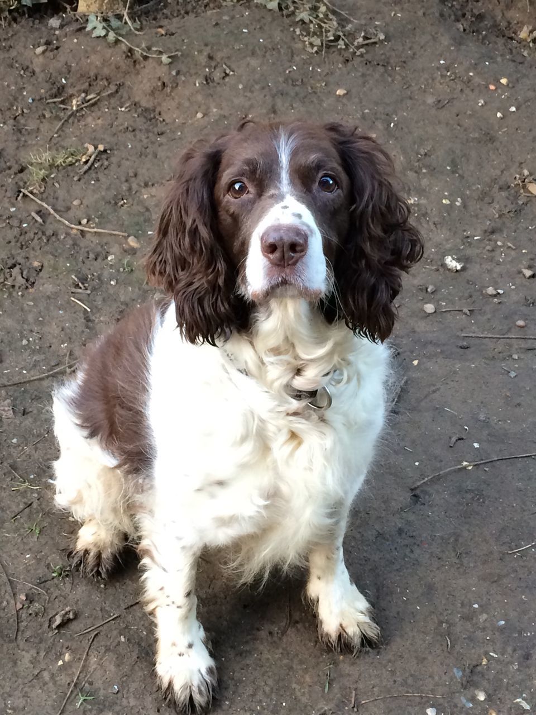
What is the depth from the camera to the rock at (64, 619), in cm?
292.5
